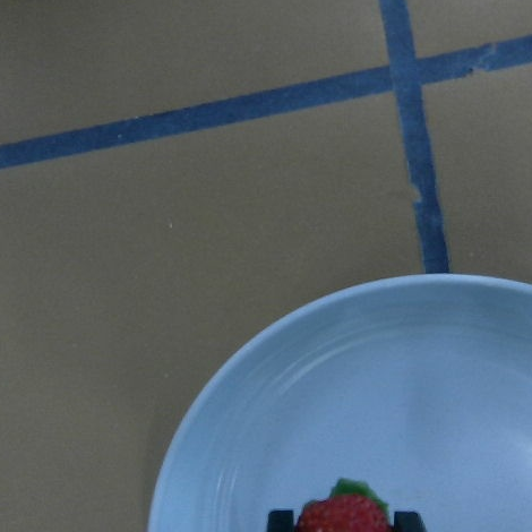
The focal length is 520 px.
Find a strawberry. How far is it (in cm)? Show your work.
Location: (342, 512)
Edges: (302, 512), (384, 512)
Apparent size = 384 - 302 = 82 px
Actual size ≈ 2.3 cm
Depth = focal length * actual size / apparent size = 520 * 2.3 / 82 = 14.6 cm
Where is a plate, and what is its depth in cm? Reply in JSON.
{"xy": [494, 404], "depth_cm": 18.4}
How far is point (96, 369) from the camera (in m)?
0.210
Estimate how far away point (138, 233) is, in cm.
20.7
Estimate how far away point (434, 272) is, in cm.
19.0
